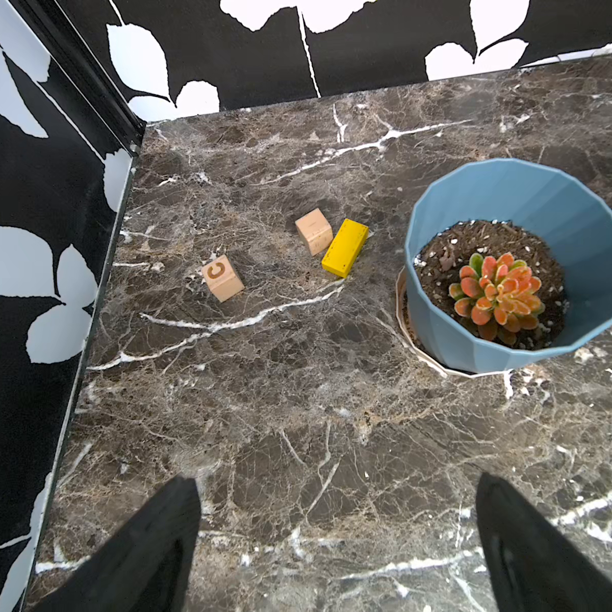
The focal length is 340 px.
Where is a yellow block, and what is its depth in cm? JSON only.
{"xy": [353, 232], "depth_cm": 37.2}
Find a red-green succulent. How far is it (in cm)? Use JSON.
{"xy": [495, 289], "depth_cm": 24.1}
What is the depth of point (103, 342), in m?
0.371
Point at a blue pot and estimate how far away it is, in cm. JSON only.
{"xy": [519, 192], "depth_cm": 26.4}
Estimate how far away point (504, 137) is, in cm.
42.1
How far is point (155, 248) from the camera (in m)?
0.414
